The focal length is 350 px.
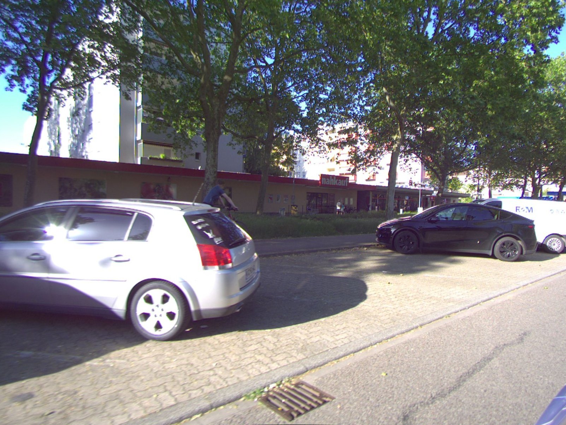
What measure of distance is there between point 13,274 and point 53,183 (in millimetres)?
24498

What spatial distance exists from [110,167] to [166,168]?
3.97 meters

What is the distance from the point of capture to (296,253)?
956 centimetres

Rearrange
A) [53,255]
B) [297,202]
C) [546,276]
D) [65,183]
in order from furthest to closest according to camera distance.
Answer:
1. [297,202]
2. [65,183]
3. [546,276]
4. [53,255]

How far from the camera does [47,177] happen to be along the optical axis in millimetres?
24615

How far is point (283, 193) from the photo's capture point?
38.2 meters

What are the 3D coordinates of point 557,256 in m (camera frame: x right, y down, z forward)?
(8.80, 1.35, 10.96)

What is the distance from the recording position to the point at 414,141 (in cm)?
2835

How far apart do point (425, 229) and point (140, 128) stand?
25.8 meters

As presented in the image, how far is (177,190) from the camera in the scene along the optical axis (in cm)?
3053

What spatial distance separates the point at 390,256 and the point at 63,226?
7963 mm

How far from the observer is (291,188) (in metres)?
39.0

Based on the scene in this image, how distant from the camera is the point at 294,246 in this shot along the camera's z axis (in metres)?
10.3

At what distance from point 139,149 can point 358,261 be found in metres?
26.8

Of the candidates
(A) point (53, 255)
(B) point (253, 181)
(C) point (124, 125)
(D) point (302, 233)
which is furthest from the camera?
(B) point (253, 181)

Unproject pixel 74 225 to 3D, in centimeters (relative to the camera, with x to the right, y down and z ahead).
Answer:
(-237, 14, 409)

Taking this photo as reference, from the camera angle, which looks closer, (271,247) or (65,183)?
(271,247)

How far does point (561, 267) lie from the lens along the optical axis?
898cm

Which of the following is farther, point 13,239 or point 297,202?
point 297,202

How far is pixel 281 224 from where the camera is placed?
13.7 meters

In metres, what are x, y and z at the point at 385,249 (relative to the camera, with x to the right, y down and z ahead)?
(3.26, 1.12, 11.03)

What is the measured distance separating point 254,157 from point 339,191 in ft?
37.5

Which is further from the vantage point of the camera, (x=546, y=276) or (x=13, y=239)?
(x=546, y=276)
